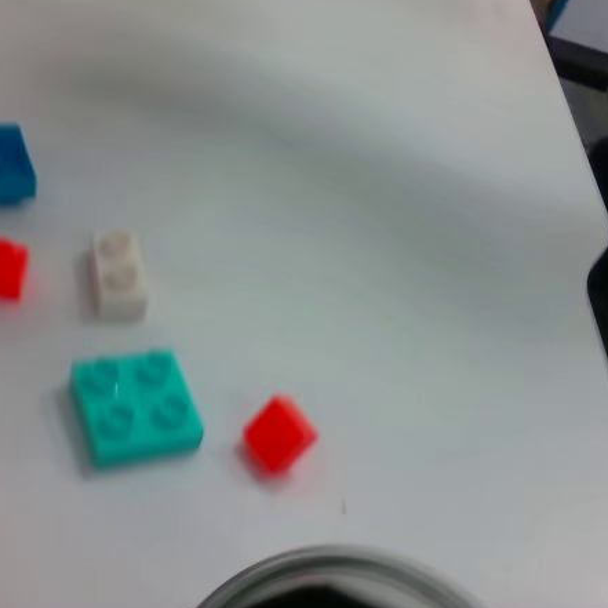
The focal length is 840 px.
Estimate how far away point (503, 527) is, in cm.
25.4
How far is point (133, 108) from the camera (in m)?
0.360
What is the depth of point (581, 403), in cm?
30.0
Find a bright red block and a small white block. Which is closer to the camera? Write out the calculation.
Bright red block: pixel (279, 433), depth ≈ 24.3 cm
Small white block: pixel (119, 273), depth ≈ 27.3 cm
Depths: 24.3 < 27.3
Closer to the camera: bright red block
